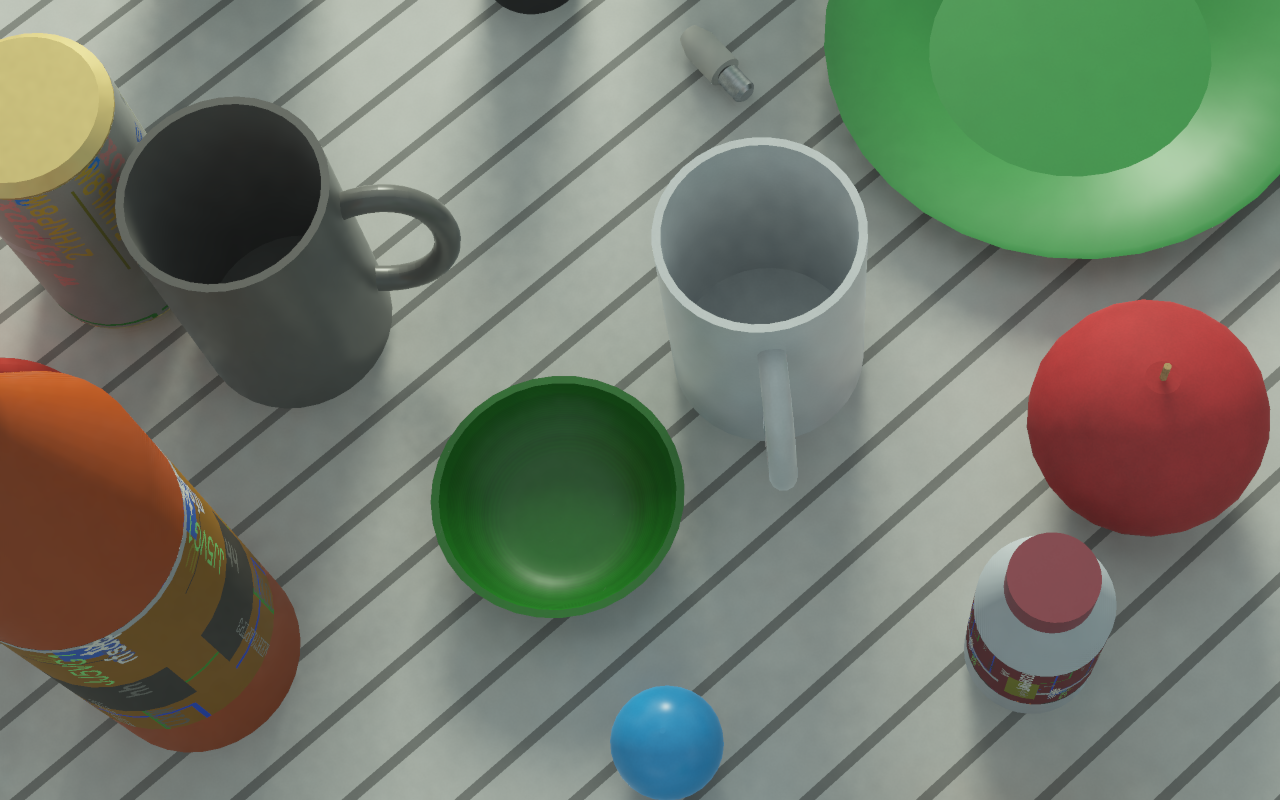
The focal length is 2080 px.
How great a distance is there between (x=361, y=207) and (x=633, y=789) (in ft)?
0.750

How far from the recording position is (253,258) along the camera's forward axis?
83.0 cm

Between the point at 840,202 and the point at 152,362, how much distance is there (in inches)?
11.24

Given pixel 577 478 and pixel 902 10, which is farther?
pixel 902 10

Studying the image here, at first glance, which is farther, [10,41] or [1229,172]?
[1229,172]

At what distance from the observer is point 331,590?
78.1cm

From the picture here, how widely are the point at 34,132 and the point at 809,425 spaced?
0.299 m

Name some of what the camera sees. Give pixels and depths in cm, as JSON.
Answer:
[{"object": "bowl", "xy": [557, 496], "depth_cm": 78.3}, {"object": "ball", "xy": [671, 752], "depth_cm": 70.9}]

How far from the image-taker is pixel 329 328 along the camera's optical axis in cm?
76.3

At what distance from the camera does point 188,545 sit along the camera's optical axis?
25.16 inches

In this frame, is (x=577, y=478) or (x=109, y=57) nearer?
(x=577, y=478)

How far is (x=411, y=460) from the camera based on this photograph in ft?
2.616

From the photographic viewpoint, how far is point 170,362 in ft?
2.694

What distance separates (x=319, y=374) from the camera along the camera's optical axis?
78.6 cm

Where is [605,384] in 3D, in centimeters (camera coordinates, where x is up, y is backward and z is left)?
(0.6, -77.3, 1.3)

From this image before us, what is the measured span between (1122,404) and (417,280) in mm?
268

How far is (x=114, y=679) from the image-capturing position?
2.167 feet

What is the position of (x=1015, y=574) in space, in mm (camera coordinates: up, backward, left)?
(-56, -664, -120)
